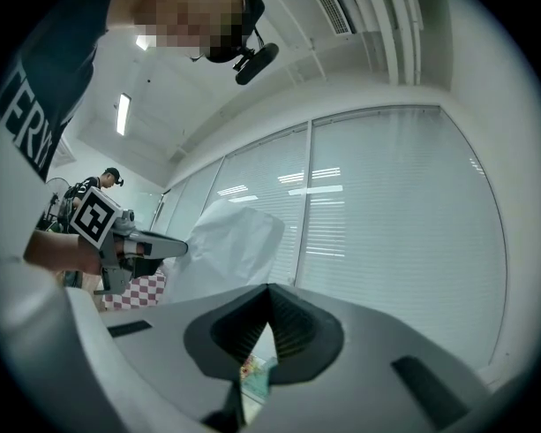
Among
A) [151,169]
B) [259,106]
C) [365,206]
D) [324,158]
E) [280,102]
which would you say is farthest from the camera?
[151,169]

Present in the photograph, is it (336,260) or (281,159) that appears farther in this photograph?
(281,159)

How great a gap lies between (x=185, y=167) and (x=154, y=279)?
7.226ft

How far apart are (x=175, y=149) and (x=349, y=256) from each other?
3.84 metres

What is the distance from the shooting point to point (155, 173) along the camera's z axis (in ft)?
8.94

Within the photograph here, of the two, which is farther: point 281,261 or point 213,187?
point 213,187

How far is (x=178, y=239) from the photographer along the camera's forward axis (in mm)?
1383

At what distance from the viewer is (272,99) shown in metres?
1.49

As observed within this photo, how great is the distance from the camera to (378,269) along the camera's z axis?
425 millimetres

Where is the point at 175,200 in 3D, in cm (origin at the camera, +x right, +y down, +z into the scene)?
(-165.5, -28.4, 201.9)

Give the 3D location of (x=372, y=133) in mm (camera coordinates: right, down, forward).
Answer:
(633, -509, 626)

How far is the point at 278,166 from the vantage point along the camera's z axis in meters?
0.93

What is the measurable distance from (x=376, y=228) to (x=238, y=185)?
1008mm

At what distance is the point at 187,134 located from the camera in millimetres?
2237

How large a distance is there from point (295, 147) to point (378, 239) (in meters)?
0.81

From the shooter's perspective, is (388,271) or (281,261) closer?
(388,271)

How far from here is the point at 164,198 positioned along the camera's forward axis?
2656 millimetres

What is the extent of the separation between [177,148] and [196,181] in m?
1.80

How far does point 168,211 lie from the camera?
6.735 feet

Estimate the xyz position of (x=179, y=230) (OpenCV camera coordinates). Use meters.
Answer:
(-1.121, 0.170, 1.455)

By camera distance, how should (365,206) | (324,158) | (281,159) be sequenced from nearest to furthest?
(365,206) < (324,158) < (281,159)

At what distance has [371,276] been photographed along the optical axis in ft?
1.41

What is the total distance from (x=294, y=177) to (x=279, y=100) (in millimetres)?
1344
